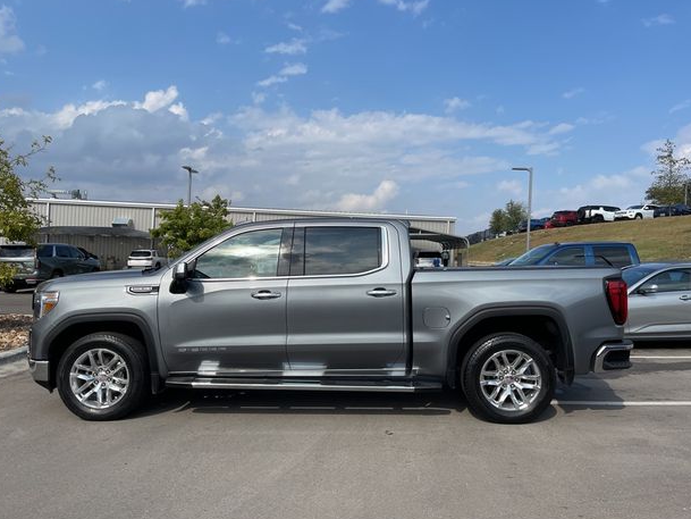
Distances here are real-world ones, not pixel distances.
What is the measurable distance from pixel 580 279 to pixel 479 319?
1.04 meters

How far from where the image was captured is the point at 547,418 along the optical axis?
585cm

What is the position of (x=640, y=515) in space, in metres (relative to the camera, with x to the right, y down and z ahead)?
(1.86, 1.61, 3.73)

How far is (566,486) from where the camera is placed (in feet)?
13.7

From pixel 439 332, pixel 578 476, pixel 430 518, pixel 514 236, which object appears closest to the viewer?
pixel 430 518

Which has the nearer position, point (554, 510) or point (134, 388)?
point (554, 510)

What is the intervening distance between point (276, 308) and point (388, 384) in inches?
49.7

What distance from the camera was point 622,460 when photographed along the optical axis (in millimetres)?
4716

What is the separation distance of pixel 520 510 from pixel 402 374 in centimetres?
192

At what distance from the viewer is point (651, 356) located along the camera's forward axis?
9.39 m

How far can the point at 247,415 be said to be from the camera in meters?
5.93

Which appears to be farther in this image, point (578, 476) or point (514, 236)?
point (514, 236)

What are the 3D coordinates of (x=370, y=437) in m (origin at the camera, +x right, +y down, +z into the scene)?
(0.22, 1.56, 5.22)

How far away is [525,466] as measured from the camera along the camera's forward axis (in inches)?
180

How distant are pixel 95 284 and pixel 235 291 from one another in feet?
4.44

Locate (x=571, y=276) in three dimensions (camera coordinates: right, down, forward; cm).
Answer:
(213, 16, 561)

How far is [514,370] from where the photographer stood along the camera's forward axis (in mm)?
5602

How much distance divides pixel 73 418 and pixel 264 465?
2.36 m

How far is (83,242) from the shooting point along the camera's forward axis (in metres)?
34.1

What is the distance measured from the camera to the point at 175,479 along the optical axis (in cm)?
432

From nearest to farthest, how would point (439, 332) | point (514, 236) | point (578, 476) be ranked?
point (578, 476) < point (439, 332) < point (514, 236)

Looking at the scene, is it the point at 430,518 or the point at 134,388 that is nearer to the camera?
the point at 430,518

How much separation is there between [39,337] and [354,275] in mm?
3058
